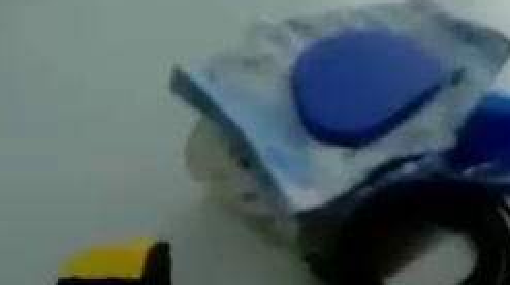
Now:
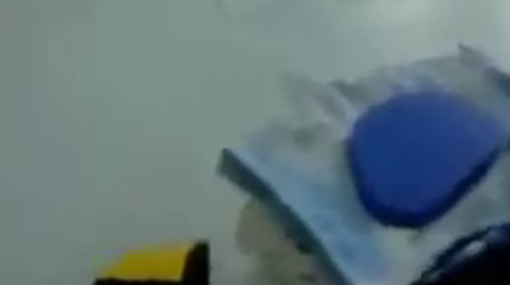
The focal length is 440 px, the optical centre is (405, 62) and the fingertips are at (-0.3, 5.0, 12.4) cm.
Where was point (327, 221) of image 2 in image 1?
[266, 134]
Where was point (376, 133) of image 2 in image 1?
[320, 62]
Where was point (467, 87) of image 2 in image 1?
[415, 29]
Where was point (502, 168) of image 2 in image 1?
[443, 100]
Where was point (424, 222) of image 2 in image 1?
[359, 142]
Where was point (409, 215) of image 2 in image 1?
[345, 135]
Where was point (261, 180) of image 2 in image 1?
[208, 97]
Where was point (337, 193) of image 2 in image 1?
[278, 112]
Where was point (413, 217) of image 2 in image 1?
[349, 138]
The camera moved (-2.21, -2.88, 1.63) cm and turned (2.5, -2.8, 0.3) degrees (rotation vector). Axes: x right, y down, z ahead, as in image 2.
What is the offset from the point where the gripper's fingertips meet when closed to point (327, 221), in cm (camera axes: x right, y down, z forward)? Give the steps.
In image 1: (266, 134)
Lens distortion: too large to triangulate
Depth by eye ~ 19.3 cm
Right of the camera ~ -3.6 cm
Down from the camera ~ 7.4 cm
Offset = (right, down, depth) - fingertips = (-3.6, 7.4, 19.3) - (-0.3, 5.0, 12.4) = (-3.3, 2.4, 6.9) cm
Between the fingers? no
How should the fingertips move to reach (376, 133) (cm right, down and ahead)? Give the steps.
In image 1: (320, 62)
Lens distortion: small
Without the rotation = (320, 62) rotated by (-2.5, 2.8, -0.3) degrees = (342, 82)
Disparity in y = 82 - 133 = -51 px
Pixels from centre = 82 - 62 = 20 px
Depth = (focal length * move down - pixels from centre * move ahead) / disparity = (440 * (-2.88) - 20 * 1.63) / (-51) = (-1267.2 - 32.6) / (-51) = -1299.8 / (-51) = 25.5 cm
Right of the camera = (x - centre x) * depth / focal length = (376 - 405) * 25.5 / 440 = -1.7 cm
Down from the camera = (y - centre y) * depth / focal length = (133 - 62) * 25.5 / 440 = 4.1 cm
Offset = (right, down, depth) - fingertips = (-1.7, 4.1, 25.5) - (-0.3, 5.0, 12.4) = (-1.4, -0.9, 13.1) cm
Between the fingers? no
